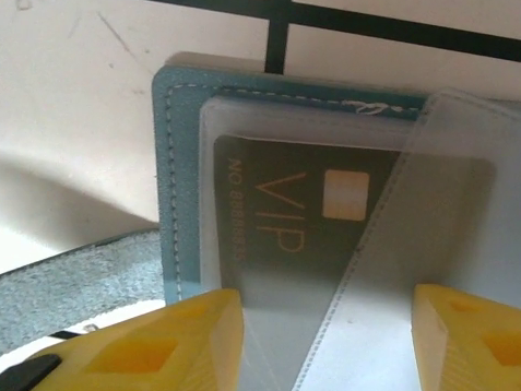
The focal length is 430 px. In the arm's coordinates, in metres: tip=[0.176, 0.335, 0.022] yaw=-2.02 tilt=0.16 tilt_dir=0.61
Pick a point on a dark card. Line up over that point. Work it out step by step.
Dark card: at (296, 202)
Where the gripper would land: (330, 293)
Offset right in the picture ≈ -0.007 m
Offset up in the picture ≈ 0.023 m
Picture right, in the arm's axes = (cos(yaw), sin(yaw)) = (cos(-2.02), sin(-2.02)) = (-0.434, -0.901)
Picture up, in the arm's axes = (-sin(yaw), cos(yaw)) = (0.901, -0.434)
Move = offset right · picture right + offset up · picture up = -0.007 · (-0.434, -0.901) + 0.023 · (0.901, -0.434) = (0.024, -0.004) m
Goal = tip + move = (0.176, 0.335) + (0.024, -0.004) = (0.200, 0.331) m
Distance to move = √(0.024² + (-0.004)²) = 0.024 m
Lined up to begin with (within 0.02 m)? 0.024 ≥ 0.02, so no
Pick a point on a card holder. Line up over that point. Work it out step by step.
Card holder: at (181, 158)
Where the gripper would land: (330, 293)
Offset right in the picture ≈ -0.031 m
Offset up in the picture ≈ 0.032 m
Picture right, in the arm's axes = (cos(yaw), sin(yaw)) = (cos(-2.02), sin(-2.02)) = (-0.434, -0.901)
Picture up, in the arm's axes = (-sin(yaw), cos(yaw)) = (0.901, -0.434)
Move = offset right · picture right + offset up · picture up = -0.031 · (-0.434, -0.901) + 0.032 · (0.901, -0.434) = (0.042, 0.014) m
Goal = tip + move = (0.176, 0.335) + (0.042, 0.014) = (0.218, 0.349) m
Distance to move = √(0.042² + 0.014²) = 0.044 m
Lined up to begin with (within 0.02 m)? 0.044 ≥ 0.02, so no
